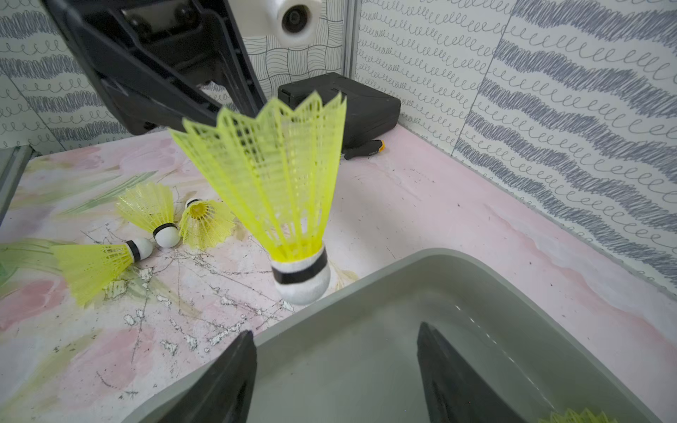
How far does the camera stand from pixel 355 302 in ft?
0.740

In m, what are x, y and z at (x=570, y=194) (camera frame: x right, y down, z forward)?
(0.379, -0.018, 0.380)

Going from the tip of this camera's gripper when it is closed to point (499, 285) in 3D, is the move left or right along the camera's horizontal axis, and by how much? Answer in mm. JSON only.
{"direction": "right", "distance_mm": 160}

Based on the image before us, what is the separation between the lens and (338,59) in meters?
0.698

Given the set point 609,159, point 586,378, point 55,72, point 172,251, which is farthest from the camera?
point 55,72

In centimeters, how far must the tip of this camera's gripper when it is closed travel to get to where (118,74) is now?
13.6

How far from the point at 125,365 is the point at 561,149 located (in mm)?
615

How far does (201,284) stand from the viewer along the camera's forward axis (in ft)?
0.915

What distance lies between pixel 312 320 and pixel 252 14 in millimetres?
219

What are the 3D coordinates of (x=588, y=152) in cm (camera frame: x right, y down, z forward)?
(37.4, -7.4, 34.7)

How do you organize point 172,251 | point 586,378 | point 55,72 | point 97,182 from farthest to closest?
point 55,72 → point 97,182 → point 172,251 → point 586,378

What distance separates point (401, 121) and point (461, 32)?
21.9 cm

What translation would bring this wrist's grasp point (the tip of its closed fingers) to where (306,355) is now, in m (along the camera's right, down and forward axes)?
(-0.028, 0.081, 0.130)

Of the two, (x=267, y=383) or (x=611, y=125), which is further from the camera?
(x=611, y=125)

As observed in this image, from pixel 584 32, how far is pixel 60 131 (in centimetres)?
88.5

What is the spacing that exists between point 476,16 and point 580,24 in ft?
0.498

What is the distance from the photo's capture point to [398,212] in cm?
37.9

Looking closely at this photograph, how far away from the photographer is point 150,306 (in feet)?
0.846

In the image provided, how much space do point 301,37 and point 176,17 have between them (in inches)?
3.63

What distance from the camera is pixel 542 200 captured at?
1.362ft

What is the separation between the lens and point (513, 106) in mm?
407

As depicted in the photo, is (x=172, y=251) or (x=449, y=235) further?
(x=449, y=235)

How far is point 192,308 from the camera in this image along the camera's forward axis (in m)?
0.259

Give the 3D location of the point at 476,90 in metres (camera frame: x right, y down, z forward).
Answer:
(0.269, -0.207, 0.449)

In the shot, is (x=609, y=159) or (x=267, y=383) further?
(x=609, y=159)

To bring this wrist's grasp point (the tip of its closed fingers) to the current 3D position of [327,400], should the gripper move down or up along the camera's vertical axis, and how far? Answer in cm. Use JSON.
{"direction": "down", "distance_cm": 10.9}

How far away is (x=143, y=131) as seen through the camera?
0.143m
